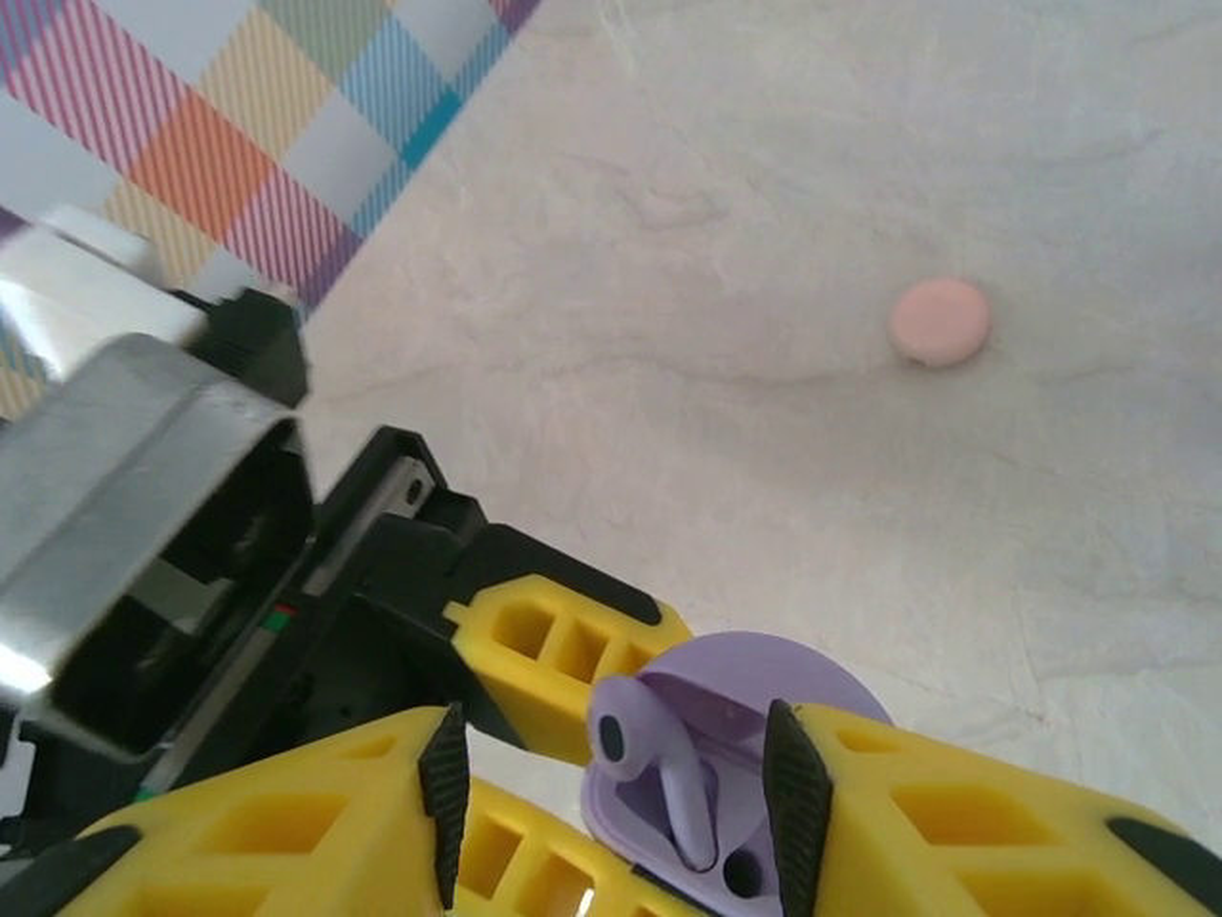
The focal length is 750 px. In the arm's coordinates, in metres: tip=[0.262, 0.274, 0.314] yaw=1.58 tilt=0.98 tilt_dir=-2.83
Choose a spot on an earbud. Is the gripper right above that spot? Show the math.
Earbud: pixel (634, 726)
Going straight down, the gripper lands at: (680, 759)
Error right in the picture ≈ -0.004 m
Error up in the picture ≈ 0.004 m
Picture right, in the arm's axes = (cos(yaw), sin(yaw)) = (cos(1.58), sin(1.58)) = (-0.009, 1.000)
Picture up, in the arm's axes = (-sin(yaw), cos(yaw)) = (-1.000, -0.009)
Move = error right × picture right + error up × picture up = -0.004 × (-0.009, 1.000) + 0.004 × (-1.000, -0.009) = (-0.004, -0.004) m
Target = tip + move = (0.262, 0.274) + (-0.004, -0.004) = (0.258, 0.270) m
Length of the move = √((-0.004)² + (-0.004)²) = 0.006 m
Lined up (within 0.02 m)? 0.006 < 0.02, so yes
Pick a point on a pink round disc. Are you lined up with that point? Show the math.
Pink round disc: pixel (940, 319)
Going straight down, the gripper lands at: (680, 759)
Error right in the picture ≈ 0.071 m
Error up in the picture ≈ 0.231 m
Picture right, in the arm's axes = (cos(yaw), sin(yaw)) = (cos(1.58), sin(1.58)) = (-0.009, 1.000)
Picture up, in the arm's axes = (-sin(yaw), cos(yaw)) = (-1.000, -0.009)
Move = error right × picture right + error up × picture up = 0.071 × (-0.009, 1.000) + 0.231 × (-1.000, -0.009) = (-0.232, 0.069) m
Target = tip + move = (0.262, 0.274) + (-0.232, 0.069) = (0.030, 0.343) m
Length of the move = √((-0.232)² + 0.069²) = 0.242 m
Lined up (within 0.02 m)? 0.242 ≥ 0.02, so no
